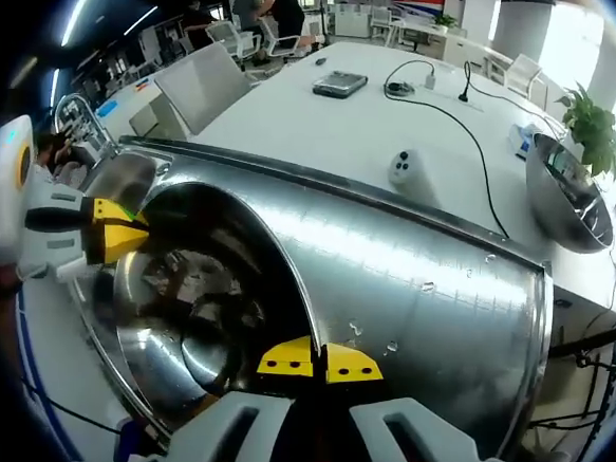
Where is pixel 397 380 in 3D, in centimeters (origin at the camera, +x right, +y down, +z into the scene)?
(8.5, 14.7, 17.1)

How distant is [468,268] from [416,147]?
0.280 meters

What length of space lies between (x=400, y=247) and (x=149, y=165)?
1.773ft

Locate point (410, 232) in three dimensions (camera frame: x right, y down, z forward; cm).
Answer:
(12.4, 0.1, 25.2)

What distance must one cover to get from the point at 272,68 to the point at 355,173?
10.534 ft

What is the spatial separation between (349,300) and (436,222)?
0.484ft

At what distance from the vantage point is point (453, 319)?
192mm

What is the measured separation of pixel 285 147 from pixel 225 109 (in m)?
0.775

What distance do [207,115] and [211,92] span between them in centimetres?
12.6

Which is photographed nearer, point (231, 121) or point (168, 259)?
point (168, 259)

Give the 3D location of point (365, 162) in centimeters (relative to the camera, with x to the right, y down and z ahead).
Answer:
(10.1, -12.4, 37.9)

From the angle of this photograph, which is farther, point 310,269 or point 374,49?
point 374,49

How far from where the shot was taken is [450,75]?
2.121ft

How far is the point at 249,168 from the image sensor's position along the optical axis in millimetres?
336

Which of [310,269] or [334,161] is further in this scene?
[334,161]

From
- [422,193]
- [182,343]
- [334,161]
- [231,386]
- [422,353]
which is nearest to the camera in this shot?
[231,386]

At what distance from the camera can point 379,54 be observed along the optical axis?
0.775 meters

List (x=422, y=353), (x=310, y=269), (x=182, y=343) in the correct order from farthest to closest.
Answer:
1. (x=310, y=269)
2. (x=422, y=353)
3. (x=182, y=343)

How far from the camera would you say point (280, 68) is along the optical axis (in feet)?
8.198

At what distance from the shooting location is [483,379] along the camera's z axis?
0.483 feet

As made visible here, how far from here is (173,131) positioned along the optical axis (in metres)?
1.758

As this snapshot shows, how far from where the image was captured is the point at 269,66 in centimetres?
264.0

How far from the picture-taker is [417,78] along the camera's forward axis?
1.964ft
